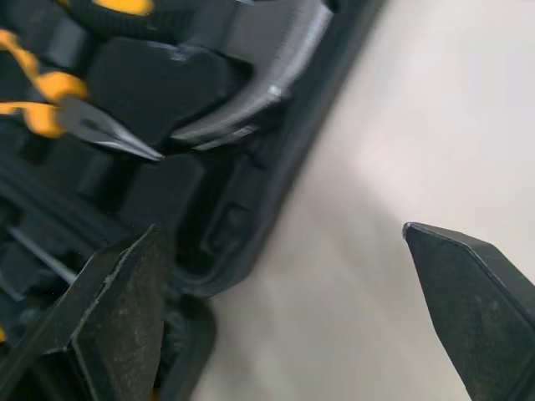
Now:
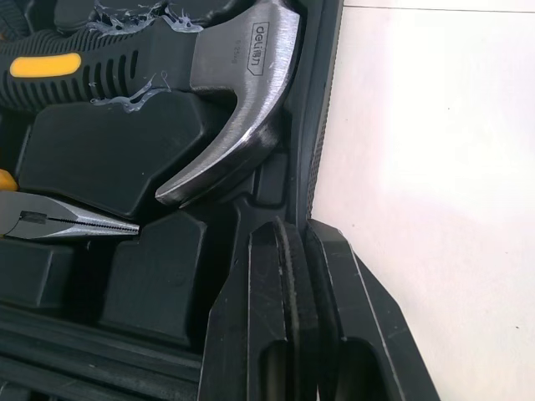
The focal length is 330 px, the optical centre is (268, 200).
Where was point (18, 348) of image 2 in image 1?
[61, 207]
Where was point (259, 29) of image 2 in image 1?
moved
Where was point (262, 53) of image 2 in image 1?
moved
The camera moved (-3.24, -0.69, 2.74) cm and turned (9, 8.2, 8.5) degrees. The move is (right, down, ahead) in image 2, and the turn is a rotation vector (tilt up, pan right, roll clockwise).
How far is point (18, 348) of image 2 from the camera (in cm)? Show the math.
Match in image 1: (61, 207)
Lens distortion: small
With the camera's turn undone = (61, 207) rotated by (-9, -8.2, -8.5) degrees = (-10, 302)
Disparity in y = 302 - 348 = -46 px
Pixels from centre = 302 - 200 = 102 px
Depth = (focal length * move down - pixels from centre * move ahead) / disparity = (330 * (-0.69) - 102 * 2.74) / (-46) = (-227.7 - 279.48) / (-46) = -507.18 / (-46) = 11.0 cm
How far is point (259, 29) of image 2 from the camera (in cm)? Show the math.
Match in image 1: it moved, so can't triangulate
Depth by eye: about 9.8 cm
